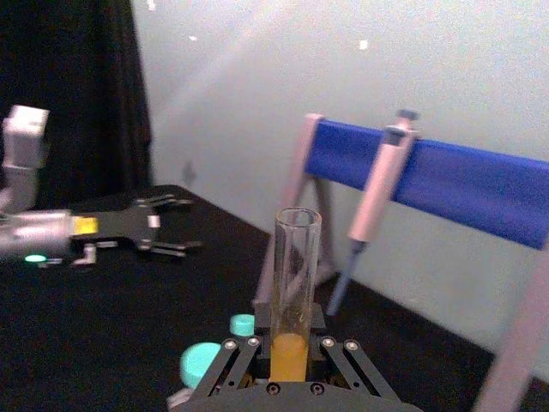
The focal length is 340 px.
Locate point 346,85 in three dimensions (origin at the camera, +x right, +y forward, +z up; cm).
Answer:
(11.1, 50.5, 18.1)

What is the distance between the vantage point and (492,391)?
28.8 cm

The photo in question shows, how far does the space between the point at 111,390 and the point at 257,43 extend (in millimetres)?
573

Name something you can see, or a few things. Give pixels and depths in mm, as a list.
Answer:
- test tube [295,274]: 123 mm

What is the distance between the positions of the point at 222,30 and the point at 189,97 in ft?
0.638

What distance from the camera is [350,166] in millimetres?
390

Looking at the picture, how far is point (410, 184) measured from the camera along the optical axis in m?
0.340

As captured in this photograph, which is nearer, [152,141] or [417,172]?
[417,172]

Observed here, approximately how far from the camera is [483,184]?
29.5cm

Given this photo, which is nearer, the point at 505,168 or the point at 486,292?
the point at 505,168

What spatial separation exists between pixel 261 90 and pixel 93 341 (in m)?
0.487

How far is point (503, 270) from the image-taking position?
0.409 m

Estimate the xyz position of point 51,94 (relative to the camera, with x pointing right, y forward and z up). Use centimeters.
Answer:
(-55.3, 83.9, 27.9)

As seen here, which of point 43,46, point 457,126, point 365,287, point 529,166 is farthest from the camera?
point 43,46

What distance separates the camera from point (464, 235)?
1.420 feet

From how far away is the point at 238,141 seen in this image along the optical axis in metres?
0.722

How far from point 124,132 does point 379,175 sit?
0.839 m

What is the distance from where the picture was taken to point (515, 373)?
276 mm
